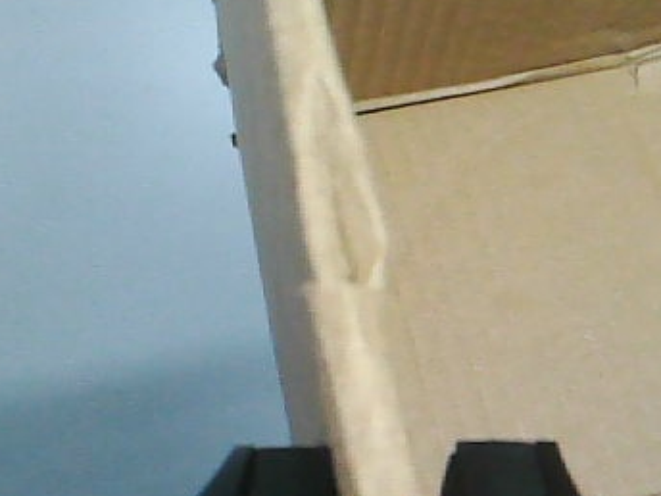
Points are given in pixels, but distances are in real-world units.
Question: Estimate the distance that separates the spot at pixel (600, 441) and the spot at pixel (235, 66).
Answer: 18.9 cm.

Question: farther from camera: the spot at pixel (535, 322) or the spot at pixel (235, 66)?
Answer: The spot at pixel (535, 322).

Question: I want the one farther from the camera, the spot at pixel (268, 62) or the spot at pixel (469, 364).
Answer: The spot at pixel (469, 364).

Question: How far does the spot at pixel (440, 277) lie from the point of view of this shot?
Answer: 29.8 cm.

